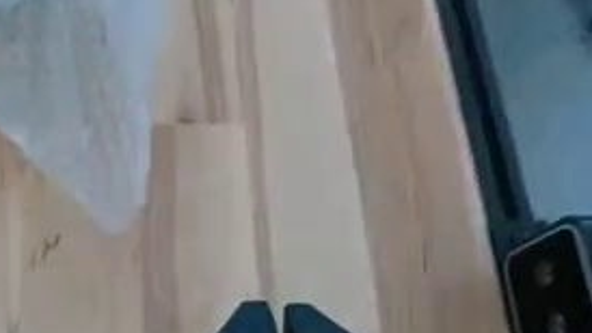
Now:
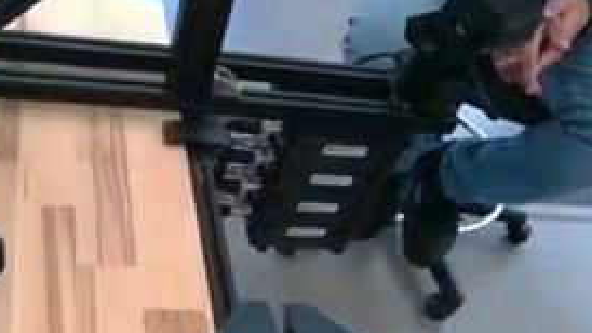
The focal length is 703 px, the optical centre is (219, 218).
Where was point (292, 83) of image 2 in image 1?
out of view
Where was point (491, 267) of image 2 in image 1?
out of view
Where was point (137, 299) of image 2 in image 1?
out of view
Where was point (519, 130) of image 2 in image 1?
out of view
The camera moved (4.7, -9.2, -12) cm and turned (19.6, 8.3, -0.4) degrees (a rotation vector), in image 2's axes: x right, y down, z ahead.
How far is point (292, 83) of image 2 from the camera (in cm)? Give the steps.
Match in image 1: out of view, so can't triangulate
Depth by eye ≈ 67.5 cm
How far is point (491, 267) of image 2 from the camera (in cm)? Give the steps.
Match in image 1: out of view, so can't triangulate
Depth by eye ≈ 171.0 cm
